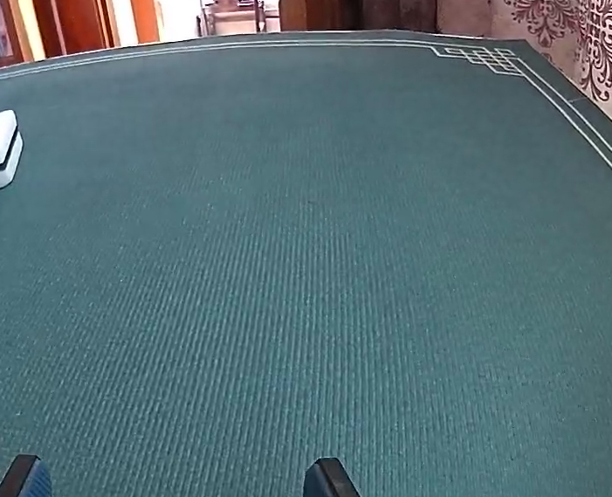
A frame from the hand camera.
Of pixel <207, 423> and pixel <247, 143>, the shallower in depth is pixel <207, 423>.
The camera's distance to pixel <512, 247> comes out to 23 centimetres.
In this image, the depth of pixel <411, 88> is roughly 37 centimetres.
Comparing pixel <188, 303> with pixel <395, 425>, the object at greater depth is pixel <188, 303>.
From the viewpoint of this photo, pixel <483, 207> is 25 centimetres away.
